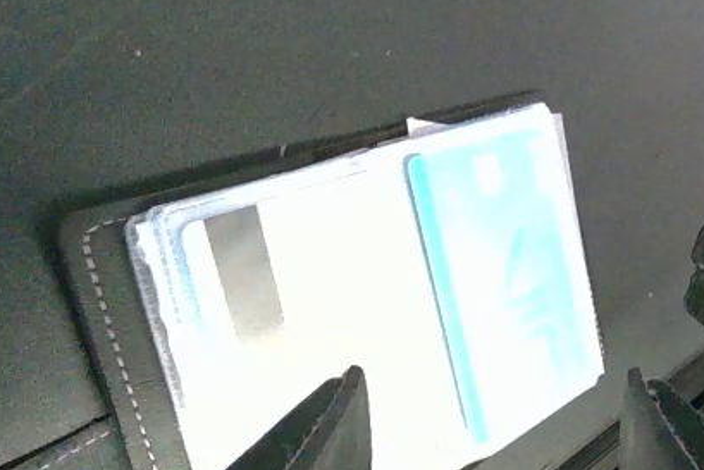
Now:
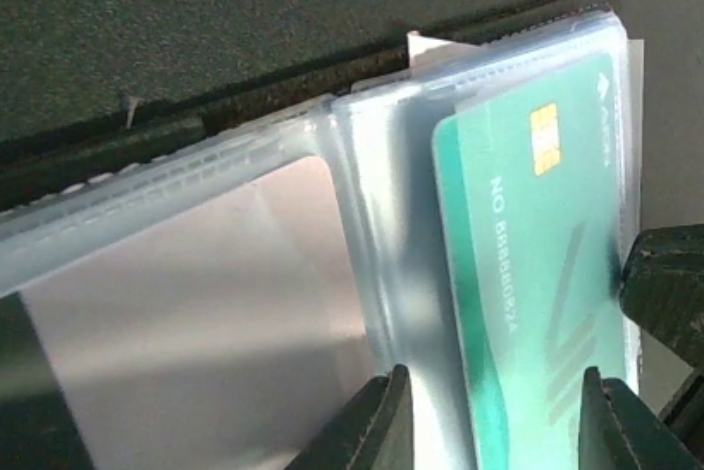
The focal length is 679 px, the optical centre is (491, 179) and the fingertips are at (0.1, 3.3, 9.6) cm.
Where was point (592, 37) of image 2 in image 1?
[523, 115]
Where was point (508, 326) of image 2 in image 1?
[468, 281]
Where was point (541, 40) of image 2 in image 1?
[484, 122]
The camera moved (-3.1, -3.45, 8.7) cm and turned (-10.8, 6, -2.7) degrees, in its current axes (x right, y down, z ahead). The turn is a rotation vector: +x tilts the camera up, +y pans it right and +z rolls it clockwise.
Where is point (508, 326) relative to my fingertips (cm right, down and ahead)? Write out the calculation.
Same point in image 1: (468, 281)
Lens distortion: small
Without the rotation = (468, 281) rotated by (10.8, -6, 2.7) degrees = (395, 150)
Shift in y = 150 - 326 = -176 px
Pixels from centre = 150 - 179 = -29 px
Depth = (focal length * move down - pixels from centre * move ahead) / shift = (679 * (-3.45) - (-29) * 8.7) / (-176) = (-2342.55 - (-252.3)) / (-176) = -2090.25 / (-176) = 11.9 cm
Right of the camera = (x - centre x) * depth / focal length = (508 - 491) * 11.9 / 679 = 0.3 cm
Down from the camera = (y - centre y) * depth / focal length = (326 - 179) * 11.9 / 679 = 2.6 cm
From the fingertips = (right, down, depth) - fingertips = (0.3, 2.6, 11.9) - (0.1, 3.3, 9.6) = (0.2, -0.7, 2.3) cm
Would closing now pinch that exact spot? no
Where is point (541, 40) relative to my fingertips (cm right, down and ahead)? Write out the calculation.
Same point in image 1: (484, 122)
Lens distortion: small
Without the rotation = (484, 122) rotated by (10.8, -6, 2.7) degrees = (417, -13)
Shift in x = 417 - 541 = -124 px
Pixels from centre = 417 - 491 = -74 px
Depth = (focal length * move right - pixels from centre * move ahead) / shift = (679 * (-3.1) - (-74) * 8.7) / (-124) = (-2104.9 - (-643.8)) / (-124) = -1461.1 / (-124) = 11.8 cm
Right of the camera = (x - centre x) * depth / focal length = (541 - 491) * 11.8 / 679 = 0.9 cm
Down from the camera = (y - centre y) * depth / focal length = (40 - 179) * 11.8 / 679 = -2.4 cm
From the fingertips = (right, down, depth) - fingertips = (0.9, -2.4, 11.8) - (0.1, 3.3, 9.6) = (0.8, -5.7, 2.2) cm
Would closing now pinch that exact spot? no
